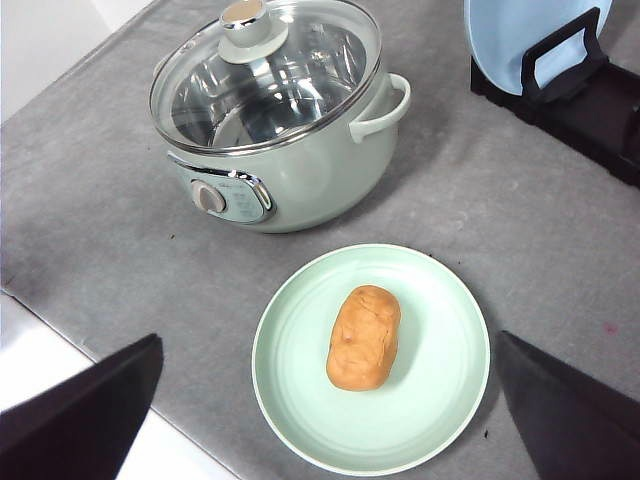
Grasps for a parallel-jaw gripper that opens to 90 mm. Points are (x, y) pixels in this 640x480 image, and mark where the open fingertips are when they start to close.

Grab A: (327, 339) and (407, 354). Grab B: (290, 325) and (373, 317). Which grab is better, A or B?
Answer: A

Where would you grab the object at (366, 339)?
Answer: [[325, 336], [411, 349]]

